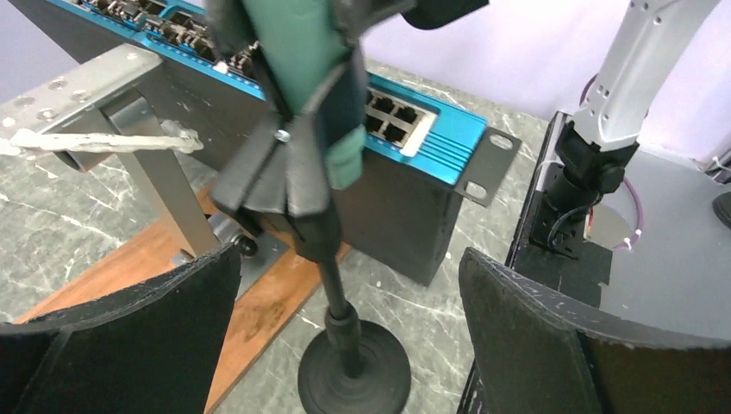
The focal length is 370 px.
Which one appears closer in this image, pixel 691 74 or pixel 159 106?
pixel 159 106

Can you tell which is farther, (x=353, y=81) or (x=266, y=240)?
(x=266, y=240)

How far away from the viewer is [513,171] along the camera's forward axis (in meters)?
0.63

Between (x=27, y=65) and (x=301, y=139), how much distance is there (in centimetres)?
63.5

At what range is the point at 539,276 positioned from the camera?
490mm

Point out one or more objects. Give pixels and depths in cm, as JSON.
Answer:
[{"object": "clip", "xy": [294, 172], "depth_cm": 12.2}]

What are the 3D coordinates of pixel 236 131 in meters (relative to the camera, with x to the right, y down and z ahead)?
(-0.105, -0.064, 0.305)

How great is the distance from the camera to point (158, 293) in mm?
93

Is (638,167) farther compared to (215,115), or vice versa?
(638,167)

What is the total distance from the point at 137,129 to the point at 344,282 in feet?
0.93

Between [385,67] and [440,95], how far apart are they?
0.479ft

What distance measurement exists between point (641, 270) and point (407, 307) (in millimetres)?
344

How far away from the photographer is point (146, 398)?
0.09 m

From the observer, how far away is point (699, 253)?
1.788ft

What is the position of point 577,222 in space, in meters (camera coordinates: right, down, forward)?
(0.318, 0.020, 0.550)

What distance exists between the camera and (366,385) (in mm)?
359

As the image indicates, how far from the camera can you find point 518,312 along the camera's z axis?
91 millimetres

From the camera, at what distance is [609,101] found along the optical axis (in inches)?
15.92
